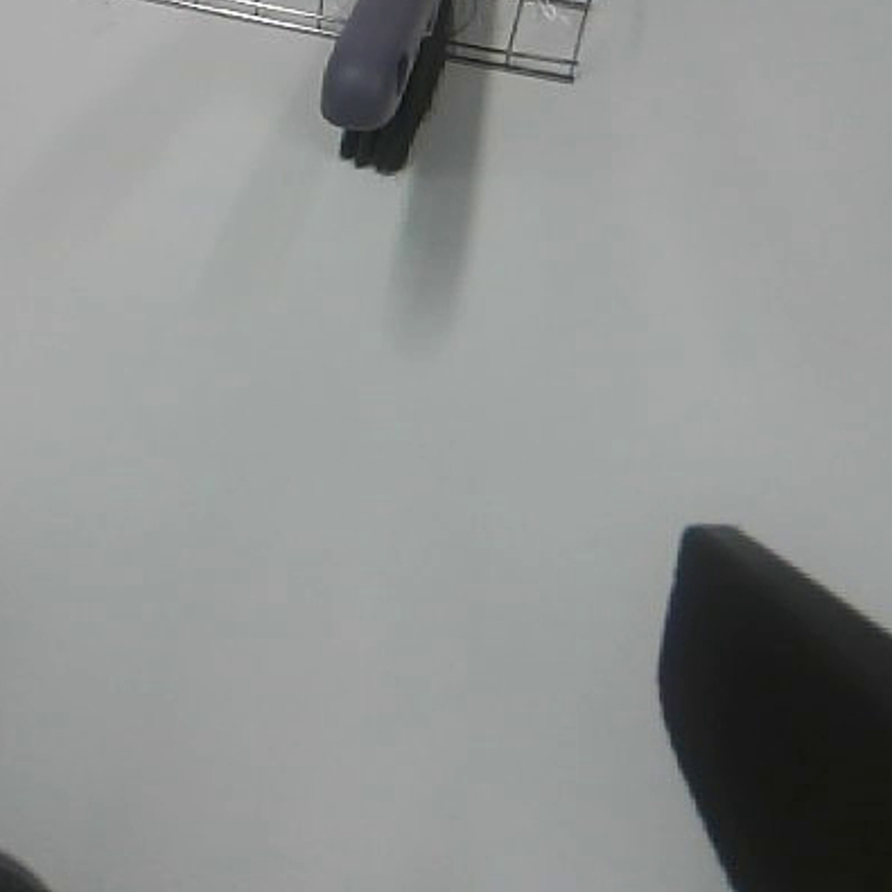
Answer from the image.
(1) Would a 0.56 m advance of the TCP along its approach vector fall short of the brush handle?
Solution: no
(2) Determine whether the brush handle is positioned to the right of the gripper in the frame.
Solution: yes
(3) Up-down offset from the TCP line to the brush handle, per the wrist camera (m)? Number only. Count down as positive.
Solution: -0.01
